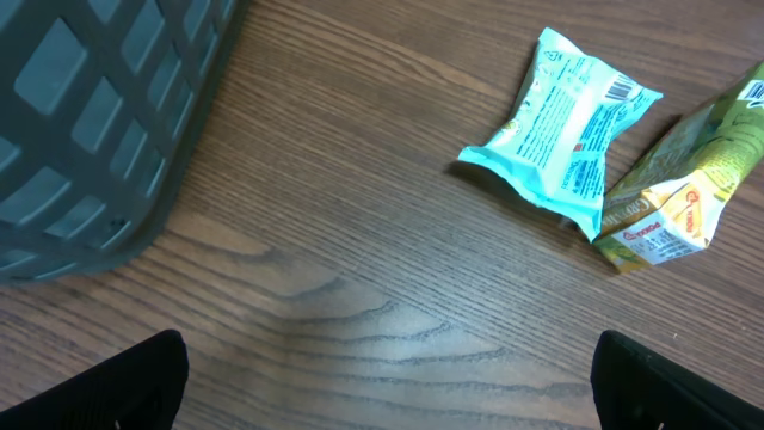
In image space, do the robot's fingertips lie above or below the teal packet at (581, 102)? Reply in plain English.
In the picture, the robot's fingertips are below the teal packet at (581, 102).
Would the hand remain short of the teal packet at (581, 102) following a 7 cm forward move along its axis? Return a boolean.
true
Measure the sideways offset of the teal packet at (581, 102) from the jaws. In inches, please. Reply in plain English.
Lining my fingers up with the teal packet at (581, 102) takes a sideways move of 4.7 in right.
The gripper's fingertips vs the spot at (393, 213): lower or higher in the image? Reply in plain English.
The gripper's fingertips are lower in the image.
